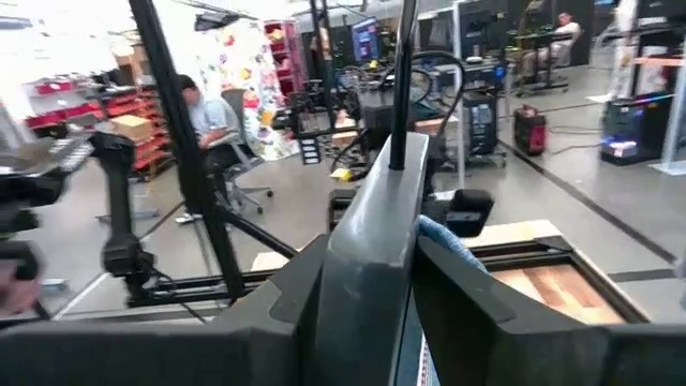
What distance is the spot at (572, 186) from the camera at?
Roughly 2.93 meters
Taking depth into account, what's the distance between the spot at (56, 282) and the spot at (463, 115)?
Roughly 3.80 meters
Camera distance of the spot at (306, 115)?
Roughly 2.56 meters
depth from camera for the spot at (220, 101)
Roughly 3.16 meters
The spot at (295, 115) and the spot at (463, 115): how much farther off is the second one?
Roughly 1.10 meters
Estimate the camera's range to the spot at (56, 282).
Roughly 2.60 meters
